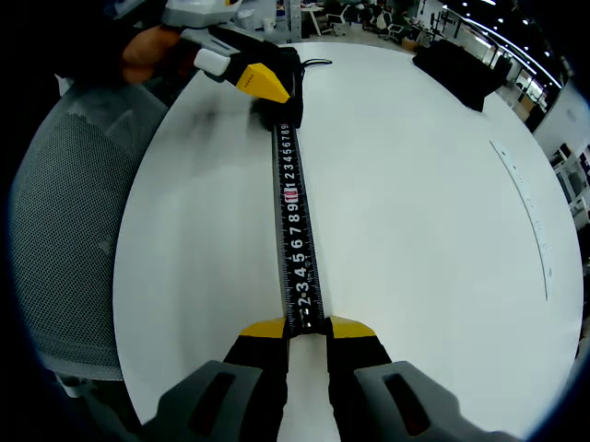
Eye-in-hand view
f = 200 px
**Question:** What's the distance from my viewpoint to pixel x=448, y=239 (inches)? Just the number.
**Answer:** 5.7

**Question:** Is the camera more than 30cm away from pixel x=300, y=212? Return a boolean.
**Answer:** False

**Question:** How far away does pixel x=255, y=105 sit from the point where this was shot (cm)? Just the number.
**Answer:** 22.2

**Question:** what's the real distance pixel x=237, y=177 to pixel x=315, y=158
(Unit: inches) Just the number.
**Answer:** 3.0

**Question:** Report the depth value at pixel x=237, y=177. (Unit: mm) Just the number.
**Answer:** 173

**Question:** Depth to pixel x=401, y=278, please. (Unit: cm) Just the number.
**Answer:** 13.4

